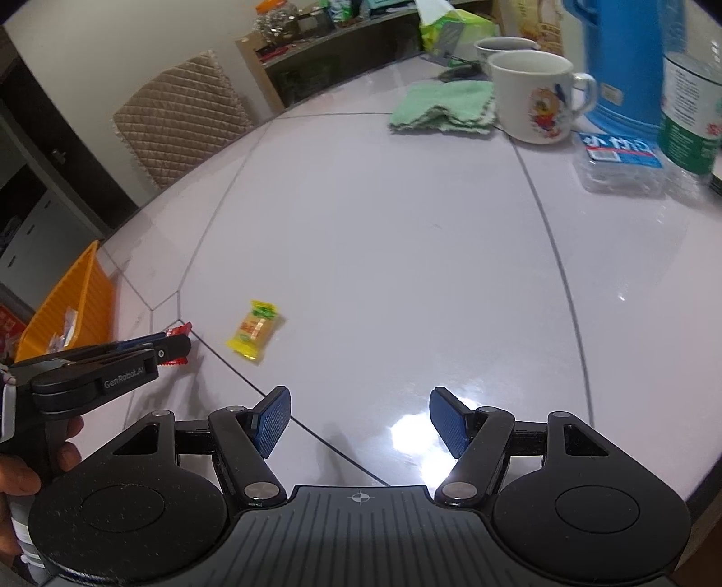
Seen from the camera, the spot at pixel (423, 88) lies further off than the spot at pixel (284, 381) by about 14.3 centimeters.
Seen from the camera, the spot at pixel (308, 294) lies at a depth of 27.0 centimeters.
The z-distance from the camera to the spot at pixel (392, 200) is 29.9 centimeters.
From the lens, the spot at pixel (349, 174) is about 34.5 centimeters away.
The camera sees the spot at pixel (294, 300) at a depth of 27.2 centimeters.
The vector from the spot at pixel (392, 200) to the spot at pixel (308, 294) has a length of 11.8 centimeters.
